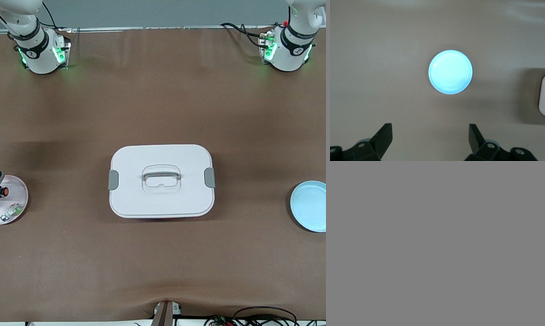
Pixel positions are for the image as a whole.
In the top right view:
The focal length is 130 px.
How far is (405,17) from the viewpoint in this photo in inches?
21.52

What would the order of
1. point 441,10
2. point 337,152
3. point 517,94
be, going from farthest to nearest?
point 517,94, point 441,10, point 337,152

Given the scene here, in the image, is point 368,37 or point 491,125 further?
point 491,125

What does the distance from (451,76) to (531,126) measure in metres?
0.44

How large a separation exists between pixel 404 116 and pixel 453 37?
0.41 m

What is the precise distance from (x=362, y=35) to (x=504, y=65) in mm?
631

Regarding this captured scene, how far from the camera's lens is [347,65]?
56.5 cm

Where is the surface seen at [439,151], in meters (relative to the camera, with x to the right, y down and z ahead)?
(0.004, 0.325, 0.605)

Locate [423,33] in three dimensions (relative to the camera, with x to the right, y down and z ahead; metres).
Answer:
(-0.064, -0.206, 0.553)

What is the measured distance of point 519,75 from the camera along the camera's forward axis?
57.2 centimetres

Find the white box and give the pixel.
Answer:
(542, 95)

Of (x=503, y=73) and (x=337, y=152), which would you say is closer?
(x=337, y=152)

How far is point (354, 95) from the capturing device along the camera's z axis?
1.896 feet

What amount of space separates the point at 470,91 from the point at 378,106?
415 millimetres

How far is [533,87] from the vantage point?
577 mm

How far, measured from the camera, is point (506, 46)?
1.835ft

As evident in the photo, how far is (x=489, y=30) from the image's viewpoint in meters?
0.55

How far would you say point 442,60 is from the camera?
557mm
